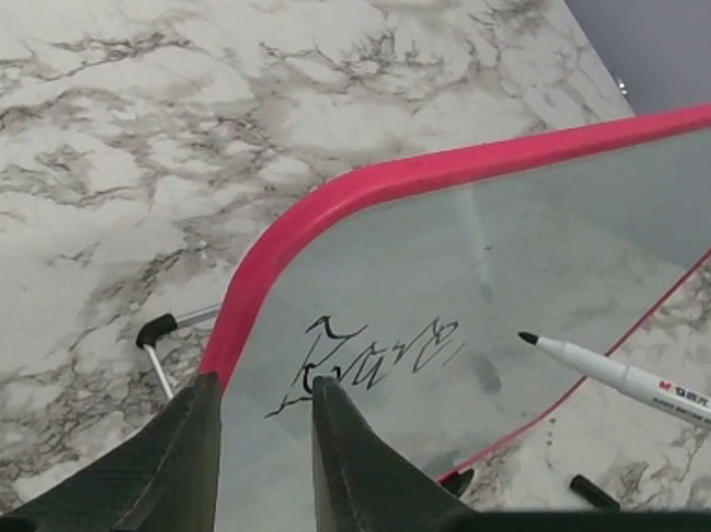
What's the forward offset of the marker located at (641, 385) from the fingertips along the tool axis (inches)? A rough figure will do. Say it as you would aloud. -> two inches
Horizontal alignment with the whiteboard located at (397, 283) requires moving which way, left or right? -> right
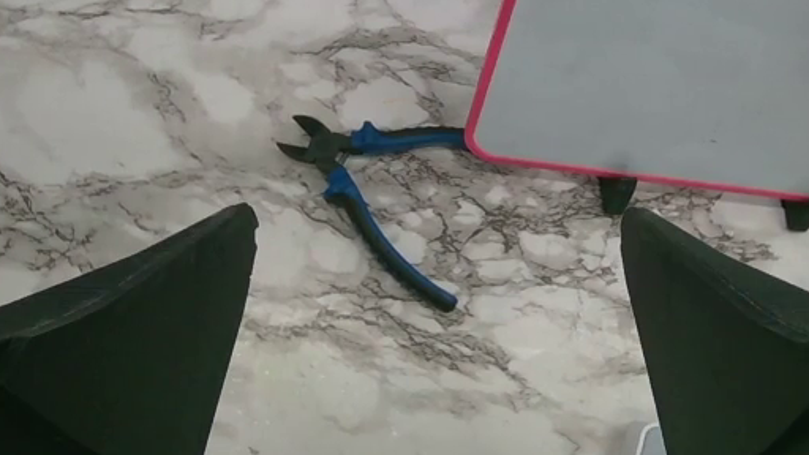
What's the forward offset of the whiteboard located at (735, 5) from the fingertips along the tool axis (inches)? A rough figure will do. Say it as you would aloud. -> six inches
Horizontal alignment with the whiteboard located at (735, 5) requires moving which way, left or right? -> right
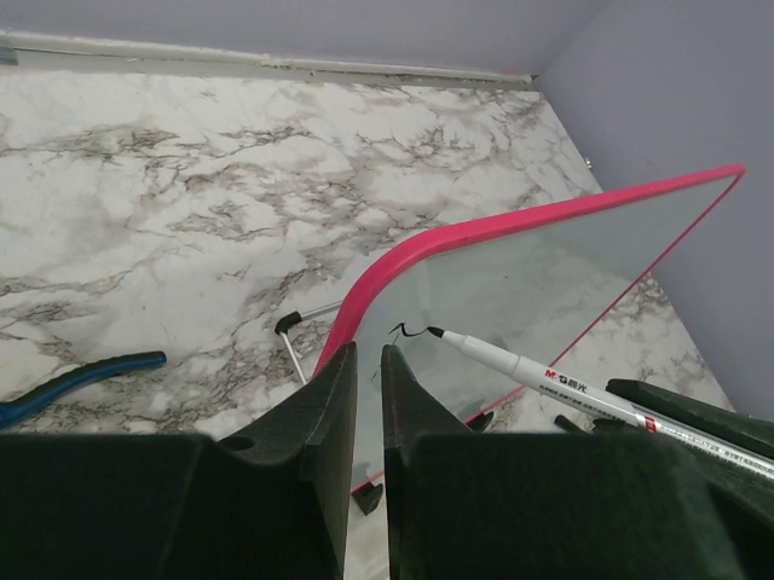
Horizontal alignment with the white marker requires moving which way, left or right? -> right
